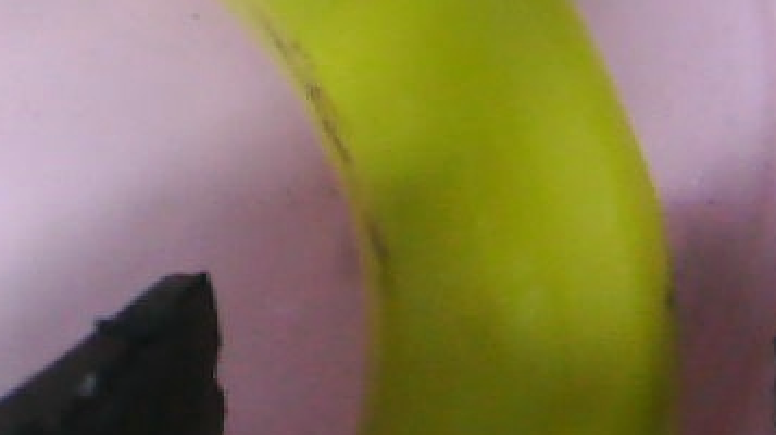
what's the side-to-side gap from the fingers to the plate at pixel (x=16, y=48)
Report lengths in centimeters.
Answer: 6.6 left
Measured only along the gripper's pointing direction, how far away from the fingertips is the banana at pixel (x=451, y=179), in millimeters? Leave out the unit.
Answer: 17
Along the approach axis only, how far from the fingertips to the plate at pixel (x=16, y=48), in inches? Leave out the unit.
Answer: 1.8
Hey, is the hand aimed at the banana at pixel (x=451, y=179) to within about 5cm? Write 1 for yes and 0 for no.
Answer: 1
